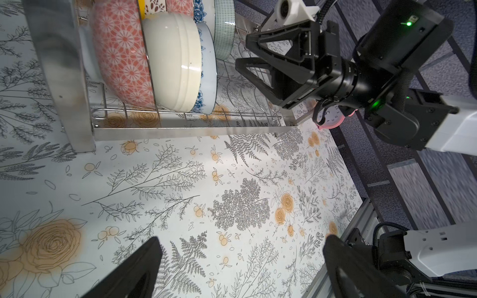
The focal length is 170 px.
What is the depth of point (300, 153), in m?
0.484
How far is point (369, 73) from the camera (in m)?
0.224
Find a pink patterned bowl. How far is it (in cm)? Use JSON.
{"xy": [118, 38], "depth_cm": 14.7}
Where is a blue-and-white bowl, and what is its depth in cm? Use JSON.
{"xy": [204, 104], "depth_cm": 22.7}
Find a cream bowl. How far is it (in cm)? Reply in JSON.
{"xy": [169, 29], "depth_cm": 17.4}
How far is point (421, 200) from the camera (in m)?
0.560
